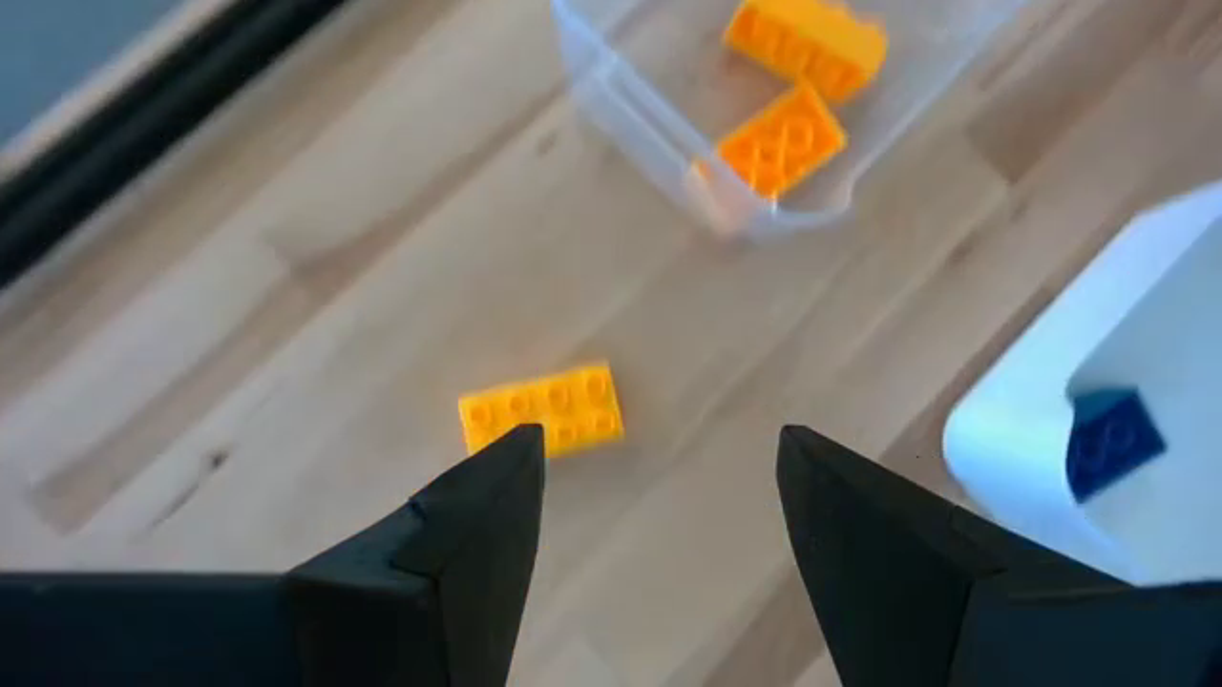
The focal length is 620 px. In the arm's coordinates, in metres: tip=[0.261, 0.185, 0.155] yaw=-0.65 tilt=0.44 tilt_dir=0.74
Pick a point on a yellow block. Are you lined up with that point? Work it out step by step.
Yellow block: at (566, 401)
Going straight down, the gripper lands at: (611, 426)
Gap right in the image ≈ -0.019 m
Gap up in the image ≈ 0.010 m
Image right, in the arm's axes = (cos(yaw), sin(yaw)) = (cos(-0.65), sin(-0.65)) = (0.796, -0.605)
Image up, in the arm's axes = (-sin(yaw), cos(yaw)) = (0.605, 0.796)
Move = gap right · image right + gap up · image up = -0.019 · (0.796, -0.605) + 0.010 · (0.605, 0.796) = (-0.009, 0.019) m
Target = tip + move = (0.261, 0.185) + (-0.009, 0.019) = (0.252, 0.204) m
Distance to move = √((-0.009)² + 0.019²) = 0.021 m
Lined up (within 0.02 m)? 0.021 ≥ 0.02, so no
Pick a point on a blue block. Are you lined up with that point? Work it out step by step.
Blue block: at (1117, 441)
Going straight down, the gripper lands at: (611, 426)
Gap right in the image ≈ 0.227 m
Gap up in the image ≈ -0.010 m
Image right, in the arm's axes = (cos(yaw), sin(yaw)) = (cos(-0.65), sin(-0.65)) = (0.796, -0.605)
Image up, in the arm's axes = (-sin(yaw), cos(yaw)) = (0.605, 0.796)
Move = gap right · image right + gap up · image up = 0.227 · (0.796, -0.605) + (-0.010) · (0.605, 0.796) = (0.175, -0.145) m
Target = tip + move = (0.261, 0.185) + (0.175, -0.145) = (0.436, 0.040) m
Distance to move = √(0.175² + (-0.145)²) = 0.227 m
Lined up (within 0.02 m)? 0.227 ≥ 0.02, so no
